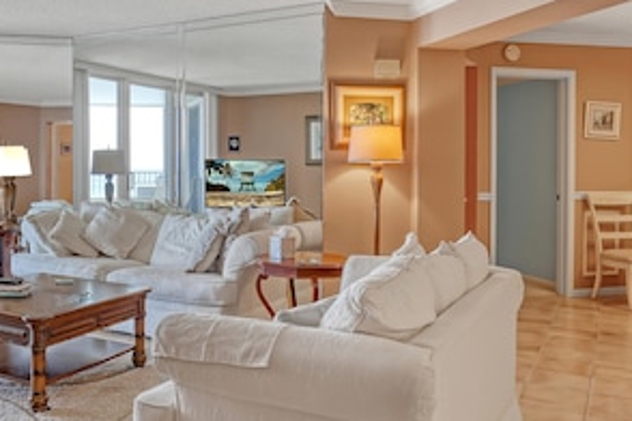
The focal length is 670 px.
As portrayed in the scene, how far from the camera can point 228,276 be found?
4.41 metres

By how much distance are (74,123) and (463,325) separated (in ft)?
15.5

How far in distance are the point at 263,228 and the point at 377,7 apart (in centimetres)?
186

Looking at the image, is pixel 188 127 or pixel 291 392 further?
pixel 188 127

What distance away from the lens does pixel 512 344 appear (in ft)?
10.1

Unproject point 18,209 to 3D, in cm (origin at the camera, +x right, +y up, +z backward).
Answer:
(-306, 0, -643)

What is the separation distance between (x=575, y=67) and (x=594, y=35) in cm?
31

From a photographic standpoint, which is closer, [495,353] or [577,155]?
[495,353]

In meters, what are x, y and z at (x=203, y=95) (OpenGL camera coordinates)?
(-0.98, 0.98, -5.55)

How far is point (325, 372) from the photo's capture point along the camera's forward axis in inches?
71.4

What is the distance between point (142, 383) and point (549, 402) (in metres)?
2.09

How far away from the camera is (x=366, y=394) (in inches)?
69.6

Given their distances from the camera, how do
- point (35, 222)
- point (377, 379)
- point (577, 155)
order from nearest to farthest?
point (377, 379) < point (35, 222) < point (577, 155)

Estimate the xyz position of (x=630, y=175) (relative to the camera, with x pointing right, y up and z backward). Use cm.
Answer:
(279, 35, -672)

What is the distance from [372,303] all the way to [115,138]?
14.7ft

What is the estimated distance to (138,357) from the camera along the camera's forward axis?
381cm

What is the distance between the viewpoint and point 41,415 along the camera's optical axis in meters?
3.02

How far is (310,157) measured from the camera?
5.23m

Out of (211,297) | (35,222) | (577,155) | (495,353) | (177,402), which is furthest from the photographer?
(577,155)

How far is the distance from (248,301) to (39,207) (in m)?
2.29

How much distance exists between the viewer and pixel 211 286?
434 centimetres

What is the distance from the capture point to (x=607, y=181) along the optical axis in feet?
21.9

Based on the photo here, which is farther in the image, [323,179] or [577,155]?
[577,155]
